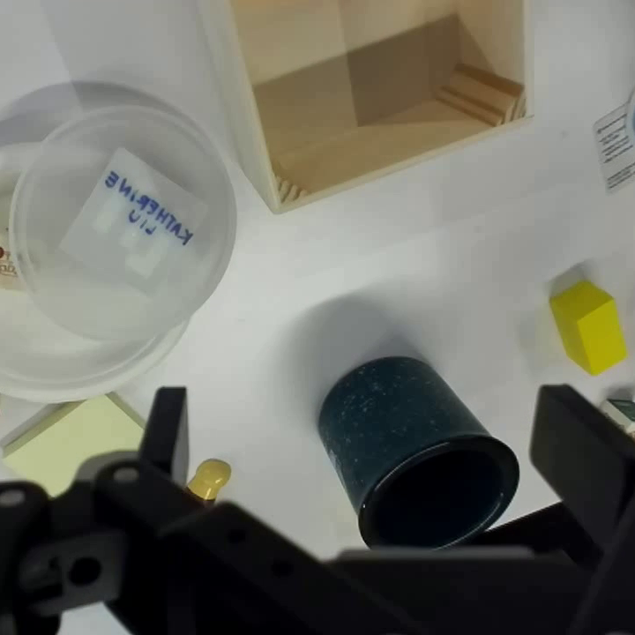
(1) If you rotated the image a half turn, which side of the yellow block located at x=589, y=327 would the mug be on, left or right?
a. left
b. right
Solution: b. right
(2) If a person has spotted the yellow block located at x=589, y=327, is looking rightward in the picture the right advice for finding the mug?
a. yes
b. no
Solution: b. no
